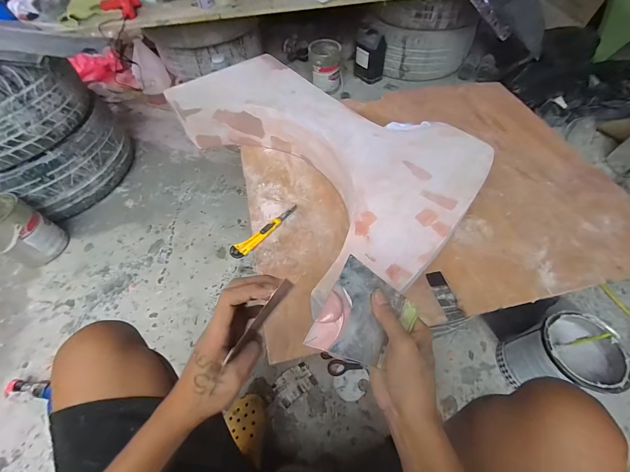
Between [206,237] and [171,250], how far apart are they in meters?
0.127

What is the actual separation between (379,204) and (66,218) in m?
1.191

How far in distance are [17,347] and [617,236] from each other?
63.09 inches

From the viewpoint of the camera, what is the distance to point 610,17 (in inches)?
54.10

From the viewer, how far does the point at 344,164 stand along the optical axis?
63.3 cm

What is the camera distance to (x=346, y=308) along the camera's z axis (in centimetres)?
32.0

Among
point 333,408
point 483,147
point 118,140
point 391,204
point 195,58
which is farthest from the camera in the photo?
point 195,58

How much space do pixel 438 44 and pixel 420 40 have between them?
0.299 ft

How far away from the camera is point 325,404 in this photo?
70.7 centimetres

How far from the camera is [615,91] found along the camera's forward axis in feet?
3.874

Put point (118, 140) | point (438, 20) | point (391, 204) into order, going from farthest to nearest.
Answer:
point (438, 20) > point (118, 140) > point (391, 204)

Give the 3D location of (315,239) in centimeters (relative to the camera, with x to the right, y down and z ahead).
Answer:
(0.3, 0.9, 66.9)

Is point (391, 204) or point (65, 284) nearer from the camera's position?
point (391, 204)

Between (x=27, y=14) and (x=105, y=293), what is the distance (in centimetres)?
136.6

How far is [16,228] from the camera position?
86.3 centimetres

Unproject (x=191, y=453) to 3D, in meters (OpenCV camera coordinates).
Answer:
(-0.201, 0.355, 0.454)

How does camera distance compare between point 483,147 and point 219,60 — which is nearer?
point 483,147

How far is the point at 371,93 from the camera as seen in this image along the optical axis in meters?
1.551

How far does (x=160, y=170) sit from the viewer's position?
4.086 ft

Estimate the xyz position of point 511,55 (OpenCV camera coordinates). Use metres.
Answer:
(1.055, -0.972, 1.493)

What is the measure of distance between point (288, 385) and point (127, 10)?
5.072ft

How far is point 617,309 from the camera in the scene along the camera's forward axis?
2.581 ft
